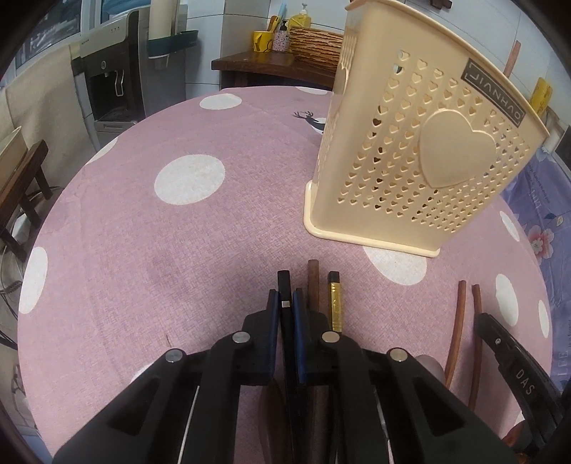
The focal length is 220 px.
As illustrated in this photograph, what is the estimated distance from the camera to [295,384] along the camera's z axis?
9.4 centimetres

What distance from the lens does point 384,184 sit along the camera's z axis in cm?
11.7

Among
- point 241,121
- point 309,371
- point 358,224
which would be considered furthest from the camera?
point 241,121

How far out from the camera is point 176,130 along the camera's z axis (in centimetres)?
22.6

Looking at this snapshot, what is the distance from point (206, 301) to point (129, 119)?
79.8cm

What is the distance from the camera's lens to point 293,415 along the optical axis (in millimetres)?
86

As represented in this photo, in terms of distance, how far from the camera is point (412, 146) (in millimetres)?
90

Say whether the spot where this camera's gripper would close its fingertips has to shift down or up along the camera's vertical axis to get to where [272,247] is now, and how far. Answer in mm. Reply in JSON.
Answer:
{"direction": "up", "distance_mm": 30}

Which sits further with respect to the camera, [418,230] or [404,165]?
[418,230]

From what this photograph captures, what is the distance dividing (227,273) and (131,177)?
0.491 ft

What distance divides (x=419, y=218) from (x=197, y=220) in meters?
0.162

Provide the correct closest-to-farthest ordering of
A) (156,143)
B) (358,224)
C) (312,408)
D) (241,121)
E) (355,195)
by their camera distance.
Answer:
1. (312,408)
2. (355,195)
3. (358,224)
4. (156,143)
5. (241,121)

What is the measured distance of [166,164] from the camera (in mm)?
188

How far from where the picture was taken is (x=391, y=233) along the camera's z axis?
15.3 centimetres

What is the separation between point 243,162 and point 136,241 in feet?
0.401

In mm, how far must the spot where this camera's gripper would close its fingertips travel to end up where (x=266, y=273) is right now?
20

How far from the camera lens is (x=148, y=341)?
10.2cm

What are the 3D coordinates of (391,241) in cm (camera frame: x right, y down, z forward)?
(8.4, 0.1, 16.0)

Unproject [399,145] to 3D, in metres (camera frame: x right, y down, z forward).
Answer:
(0.057, -0.047, 0.092)

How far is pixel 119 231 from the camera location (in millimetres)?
139

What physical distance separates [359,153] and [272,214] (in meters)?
0.085

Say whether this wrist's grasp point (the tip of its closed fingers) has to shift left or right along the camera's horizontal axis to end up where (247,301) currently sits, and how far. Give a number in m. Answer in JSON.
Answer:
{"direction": "left", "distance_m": 0.023}

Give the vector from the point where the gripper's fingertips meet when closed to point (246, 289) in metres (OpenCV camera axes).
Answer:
(-0.025, -0.004, 0.001)

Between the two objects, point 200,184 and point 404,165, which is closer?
point 404,165

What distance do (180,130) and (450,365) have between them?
0.367 meters

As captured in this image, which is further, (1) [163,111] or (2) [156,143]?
(1) [163,111]

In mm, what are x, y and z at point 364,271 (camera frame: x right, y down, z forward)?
(57, 23, 151)
